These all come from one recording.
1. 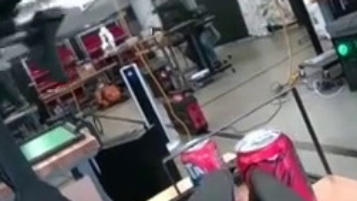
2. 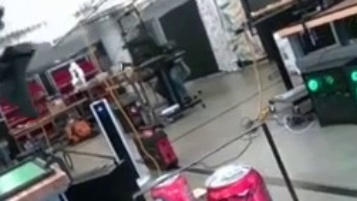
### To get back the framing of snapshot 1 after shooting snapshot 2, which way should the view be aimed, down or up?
Down.

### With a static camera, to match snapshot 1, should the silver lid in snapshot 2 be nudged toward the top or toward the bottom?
Toward the top.

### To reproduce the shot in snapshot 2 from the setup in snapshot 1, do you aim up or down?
Up.

